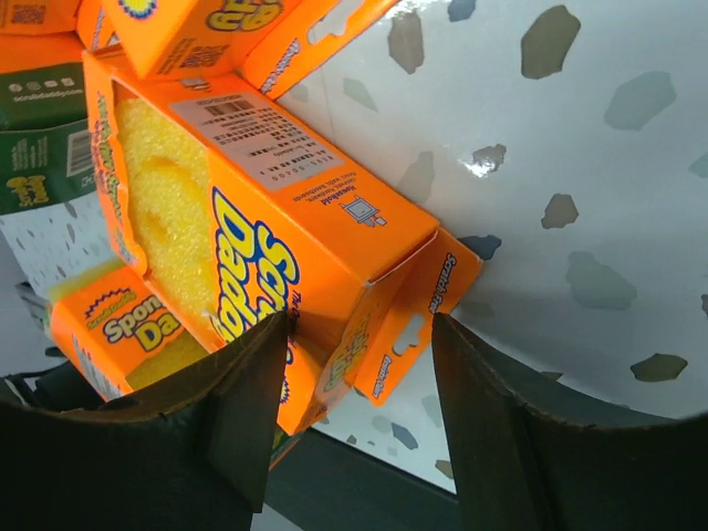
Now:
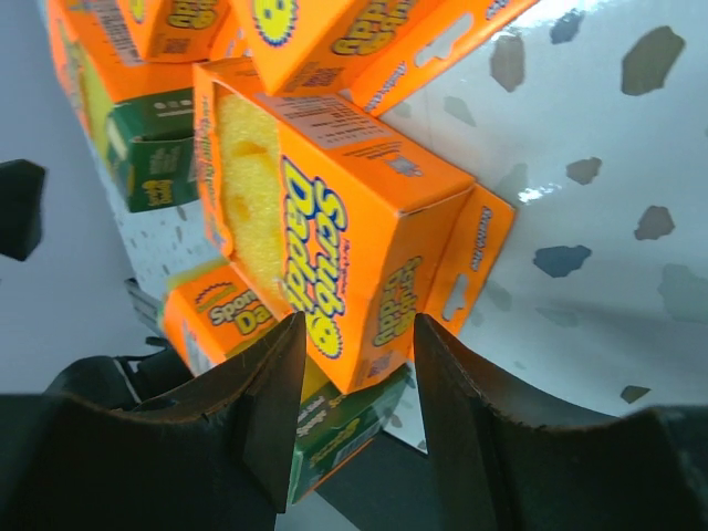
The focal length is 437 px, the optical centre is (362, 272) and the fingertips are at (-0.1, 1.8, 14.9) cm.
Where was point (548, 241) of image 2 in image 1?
[458, 231]
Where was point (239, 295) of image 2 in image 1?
[140, 304]
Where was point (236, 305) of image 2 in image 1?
[136, 316]
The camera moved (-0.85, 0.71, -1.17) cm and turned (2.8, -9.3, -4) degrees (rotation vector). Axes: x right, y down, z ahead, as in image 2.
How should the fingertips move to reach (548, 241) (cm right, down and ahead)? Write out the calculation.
Same point in image 1: (458, 231)
Lens distortion: small
With the camera's turn undone = (458, 231) rotated by (-2.8, 9.3, 4) degrees = (537, 261)
Shift in y = 261 - 241 = 20 px
Pixels from centre = 261 - 272 = -11 px
Depth = (focal length * move down - pixels from centre * move ahead) / shift = (437 * 0.71 - (-11) * (-1.17)) / 20 = (310.27 - 12.87) / 20 = 297.4 / 20 = 14.9 cm
Right of the camera = (x - centre x) * depth / focal length = (548 - 362) * 14.9 / 437 = 6.3 cm
Down from the camera = (y - centre y) * depth / focal length = (241 - 272) * 14.9 / 437 = -1.1 cm
Offset = (right, down, depth) - fingertips = (6.3, -1.1, 14.9) - (-0.1, 1.8, 14.9) = (6.4, -2.9, 0.0) cm
If I closed now, would that point be between the fingertips? no
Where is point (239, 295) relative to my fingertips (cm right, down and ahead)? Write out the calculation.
Same point in image 1: (140, 304)
Lens distortion: small, but the parallax is too slight for a reliable depth
Estimated depth ≈ 23.1 cm
Right of the camera = (x - centre x) * depth / focal length = (239 - 362) * 23.1 / 437 = -6.5 cm
Down from the camera = (y - centre y) * depth / focal length = (295 - 272) * 23.1 / 437 = 1.2 cm
Offset = (right, down, depth) - fingertips = (-6.5, 1.2, 23.1) - (-0.1, 1.8, 14.9) = (-6.4, -0.6, 8.2) cm
If I closed now, would that point be between the fingertips? no
